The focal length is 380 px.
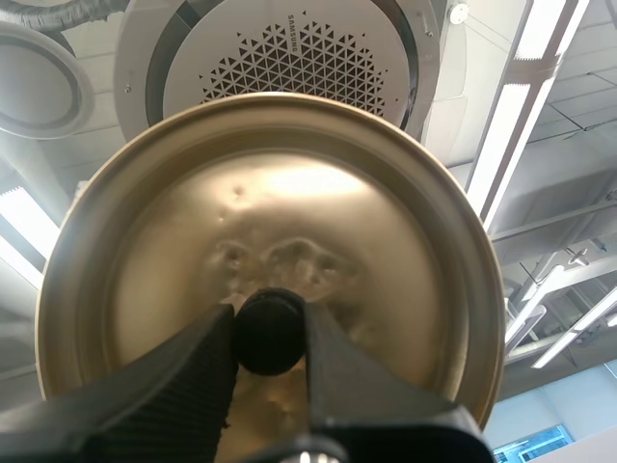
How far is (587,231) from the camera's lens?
3521mm

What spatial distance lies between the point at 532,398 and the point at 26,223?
5.654m

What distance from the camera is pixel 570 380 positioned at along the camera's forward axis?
15.969 ft

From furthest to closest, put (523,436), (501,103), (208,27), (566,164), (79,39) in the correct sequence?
(523,436), (566,164), (501,103), (79,39), (208,27)

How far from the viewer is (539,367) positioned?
499.1 cm

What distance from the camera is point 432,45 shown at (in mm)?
1328

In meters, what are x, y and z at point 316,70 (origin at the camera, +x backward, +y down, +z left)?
(-1.216, -0.519, -0.004)

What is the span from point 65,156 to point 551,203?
3589 mm

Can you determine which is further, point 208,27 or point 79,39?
point 79,39

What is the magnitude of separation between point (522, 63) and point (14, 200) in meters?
2.133

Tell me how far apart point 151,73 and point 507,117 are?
1493 millimetres

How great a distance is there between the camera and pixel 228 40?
3.558 ft

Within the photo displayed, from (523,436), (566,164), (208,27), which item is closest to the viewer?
(208,27)

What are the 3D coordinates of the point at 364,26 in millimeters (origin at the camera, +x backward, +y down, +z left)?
(-1160, -635, -154)

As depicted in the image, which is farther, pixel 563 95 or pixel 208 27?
pixel 563 95

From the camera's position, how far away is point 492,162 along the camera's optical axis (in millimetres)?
1955

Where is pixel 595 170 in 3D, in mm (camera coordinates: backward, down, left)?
(-2902, -471, -2189)

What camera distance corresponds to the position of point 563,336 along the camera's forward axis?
462.1 centimetres

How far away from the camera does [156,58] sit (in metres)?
1.118

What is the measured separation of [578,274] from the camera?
12.502 ft

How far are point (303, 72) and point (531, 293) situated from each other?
3.958 metres

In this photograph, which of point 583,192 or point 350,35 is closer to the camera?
point 350,35

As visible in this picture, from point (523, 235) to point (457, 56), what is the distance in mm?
2281
